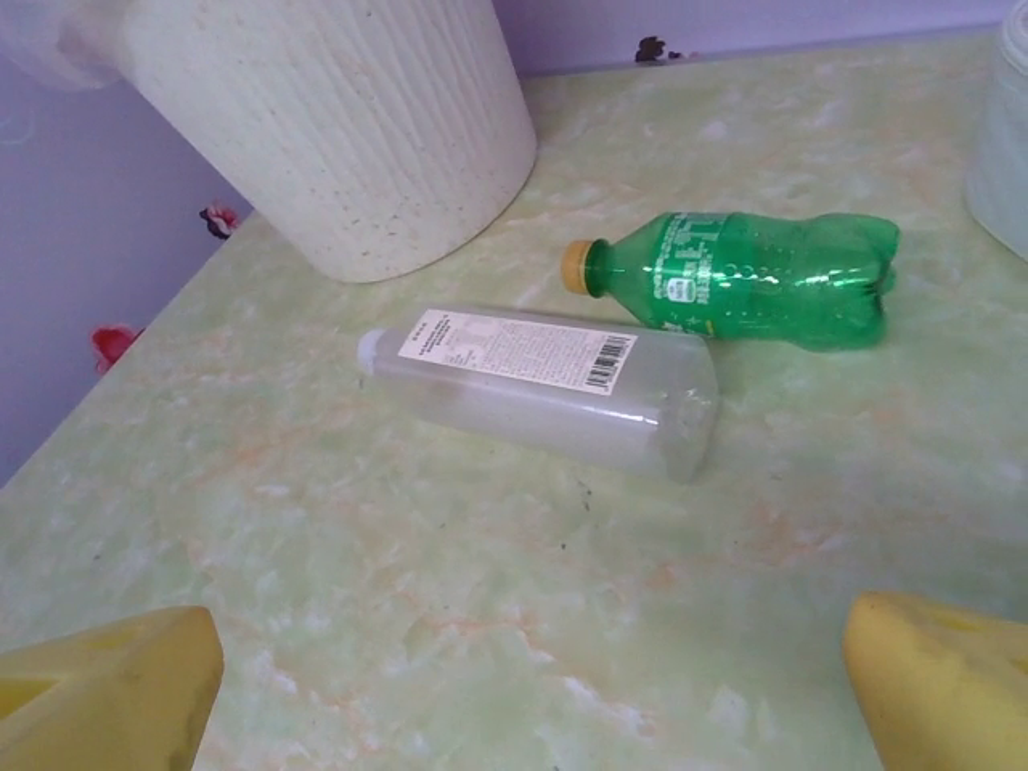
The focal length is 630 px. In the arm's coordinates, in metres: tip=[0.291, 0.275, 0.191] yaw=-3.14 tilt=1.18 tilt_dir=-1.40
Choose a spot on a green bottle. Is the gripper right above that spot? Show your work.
Green bottle: pixel (739, 281)
Where the gripper would land: below the picture
Offset right in the picture ≈ 0.056 m
Offset up in the picture ≈ 0.178 m
Picture right, in the arm's axes = (cos(yaw), sin(yaw)) = (cos(-3.14), sin(-3.14)) = (-1.000, -0.002)
Picture up, in the arm's axes = (-sin(yaw), cos(yaw)) = (0.002, -1.000)
Move = offset right × picture right + offset up × picture up = 0.056 × (-1.000, -0.002) + 0.178 × (0.002, -1.000) = (-0.056, -0.178) m
Goal = tip + move = (0.291, 0.275) + (-0.056, -0.178) = (0.235, 0.097) m
Length of the move = √((-0.056)² + (-0.178)²) = 0.187 m
Lined up (within 0.02 m)? 0.187 ≥ 0.02, so no
